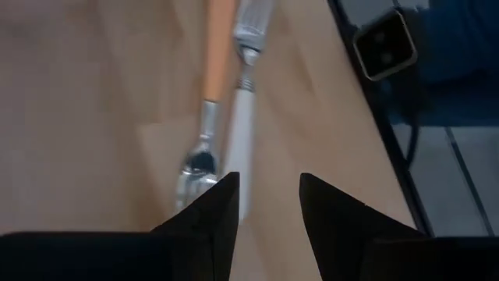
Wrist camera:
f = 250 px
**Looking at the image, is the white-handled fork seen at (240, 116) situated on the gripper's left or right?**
Left

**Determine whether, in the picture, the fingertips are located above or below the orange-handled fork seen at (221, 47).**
Below

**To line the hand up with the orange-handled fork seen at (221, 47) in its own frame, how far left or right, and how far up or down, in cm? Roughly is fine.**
Left: 3 centimeters, up: 6 centimeters

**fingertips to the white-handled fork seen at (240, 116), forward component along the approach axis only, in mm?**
71 millimeters

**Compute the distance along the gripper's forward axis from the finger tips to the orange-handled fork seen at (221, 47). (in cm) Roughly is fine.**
9 centimeters

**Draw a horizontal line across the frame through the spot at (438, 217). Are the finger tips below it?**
No

